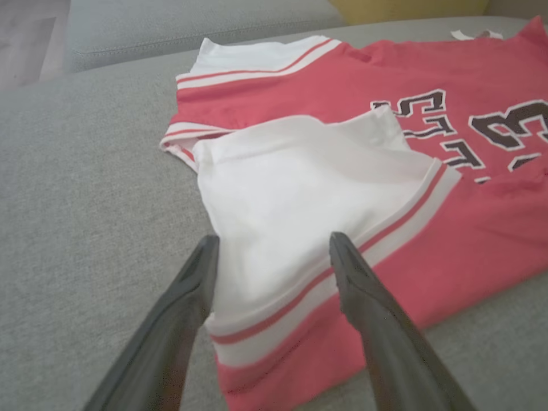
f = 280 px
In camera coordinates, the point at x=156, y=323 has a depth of 0.067 m.
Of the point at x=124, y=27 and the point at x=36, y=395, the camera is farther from the point at x=124, y=27.
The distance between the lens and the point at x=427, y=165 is 0.154 m.
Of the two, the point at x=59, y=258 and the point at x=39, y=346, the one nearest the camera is the point at x=39, y=346.
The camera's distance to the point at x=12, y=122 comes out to 0.226 m.
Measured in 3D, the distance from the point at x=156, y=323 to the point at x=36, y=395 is 0.088 m.
